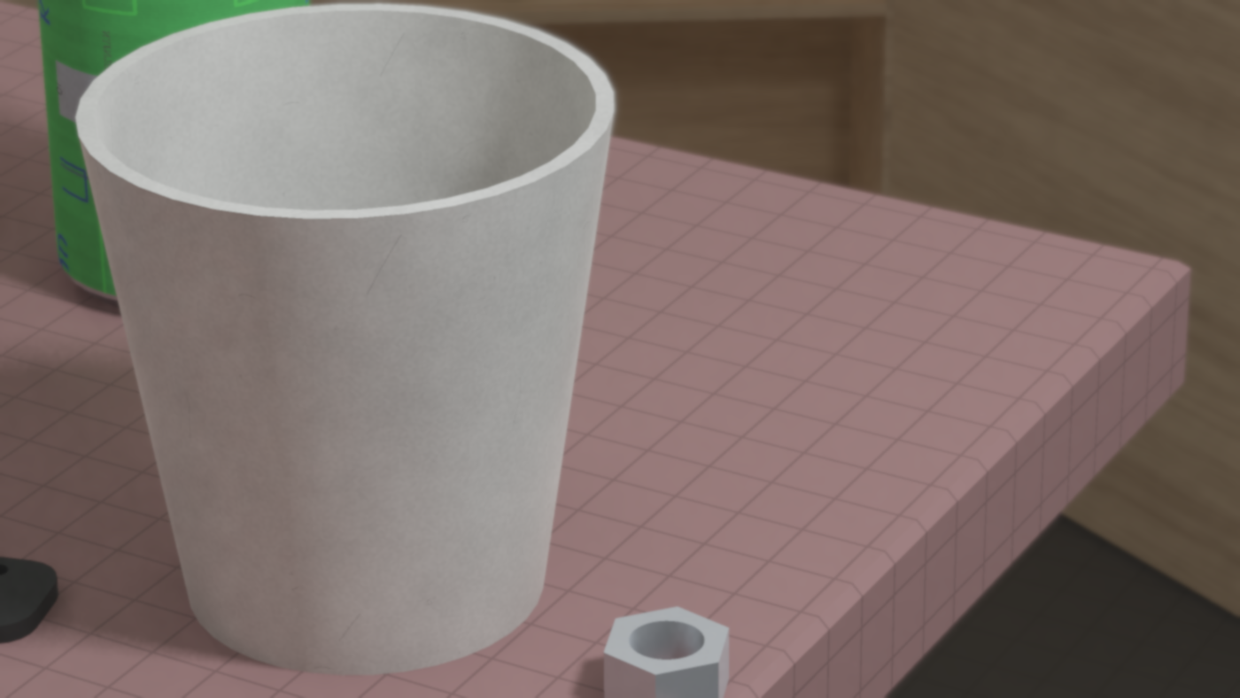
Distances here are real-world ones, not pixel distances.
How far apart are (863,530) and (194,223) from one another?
0.495 feet

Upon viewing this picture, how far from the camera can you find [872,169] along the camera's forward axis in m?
2.65

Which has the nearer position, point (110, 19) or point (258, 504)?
point (258, 504)

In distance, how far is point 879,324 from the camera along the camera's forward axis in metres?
0.81

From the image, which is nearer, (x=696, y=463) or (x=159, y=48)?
(x=159, y=48)

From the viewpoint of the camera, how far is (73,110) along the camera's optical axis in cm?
79.9

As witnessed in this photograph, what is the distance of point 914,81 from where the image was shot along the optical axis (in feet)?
8.31

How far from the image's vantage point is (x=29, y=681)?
692 mm

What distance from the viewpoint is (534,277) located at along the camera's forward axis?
66.3 centimetres

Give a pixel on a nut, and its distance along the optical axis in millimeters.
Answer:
(666, 656), 691 millimeters

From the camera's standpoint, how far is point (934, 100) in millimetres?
2522

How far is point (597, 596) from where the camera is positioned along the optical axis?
2.346ft

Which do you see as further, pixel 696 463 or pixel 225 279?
pixel 696 463

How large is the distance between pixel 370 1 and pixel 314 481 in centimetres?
188.9

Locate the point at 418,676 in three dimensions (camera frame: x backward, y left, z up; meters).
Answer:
(-0.692, 0.034, -0.055)

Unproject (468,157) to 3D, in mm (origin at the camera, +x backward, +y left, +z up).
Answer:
(-719, 26, 34)

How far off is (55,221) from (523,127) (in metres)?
0.15

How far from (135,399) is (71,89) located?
6.3 centimetres
